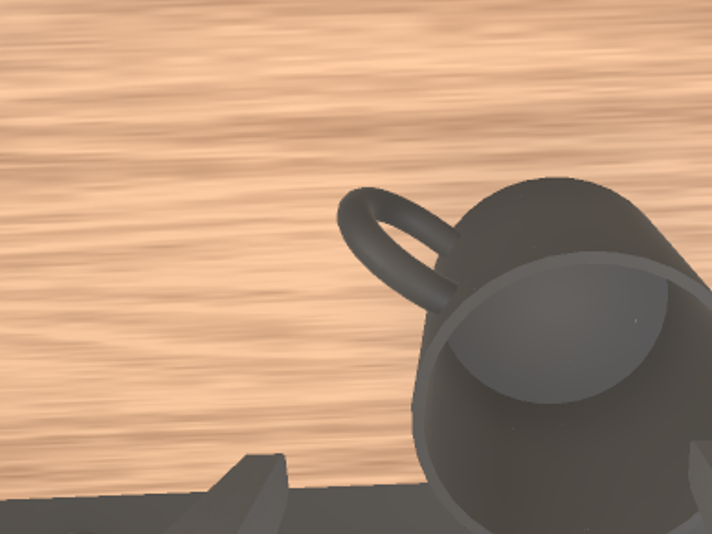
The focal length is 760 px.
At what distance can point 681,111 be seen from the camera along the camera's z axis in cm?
23.8

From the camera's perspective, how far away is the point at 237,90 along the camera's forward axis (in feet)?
0.853

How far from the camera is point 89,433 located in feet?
1.017

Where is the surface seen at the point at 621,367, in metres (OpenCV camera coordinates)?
(0.097, 0.037, 0.265)

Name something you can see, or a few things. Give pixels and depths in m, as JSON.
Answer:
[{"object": "mug", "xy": [560, 366], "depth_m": 0.269}]

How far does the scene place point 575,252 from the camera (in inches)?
6.71

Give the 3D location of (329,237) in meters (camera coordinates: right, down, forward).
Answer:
(-0.008, -0.010, 0.271)

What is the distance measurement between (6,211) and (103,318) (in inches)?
1.89

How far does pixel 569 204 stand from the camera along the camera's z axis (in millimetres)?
214

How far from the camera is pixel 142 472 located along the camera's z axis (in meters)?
0.312

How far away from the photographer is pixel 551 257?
17.2cm

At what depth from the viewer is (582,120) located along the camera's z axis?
24.4cm
